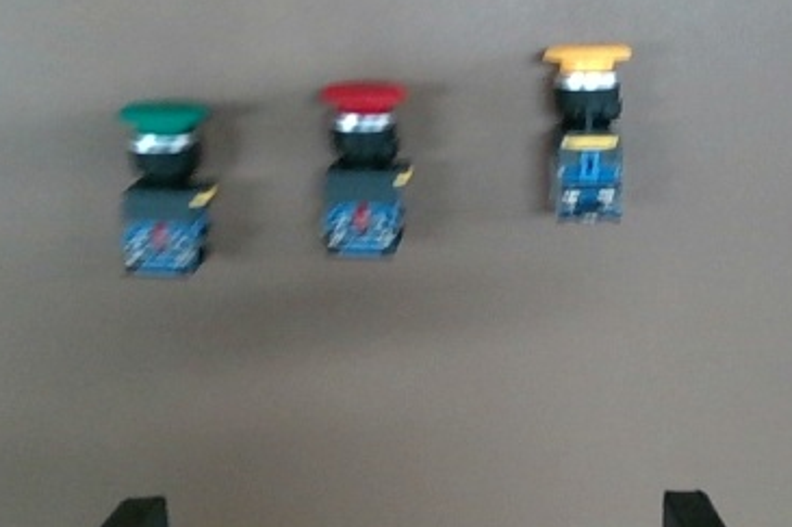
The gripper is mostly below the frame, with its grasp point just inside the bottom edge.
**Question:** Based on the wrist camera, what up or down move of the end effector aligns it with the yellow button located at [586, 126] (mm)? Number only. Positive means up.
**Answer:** 68

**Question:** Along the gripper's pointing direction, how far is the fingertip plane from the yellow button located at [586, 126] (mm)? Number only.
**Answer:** 226

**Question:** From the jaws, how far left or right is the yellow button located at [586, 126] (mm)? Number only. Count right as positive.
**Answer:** 65

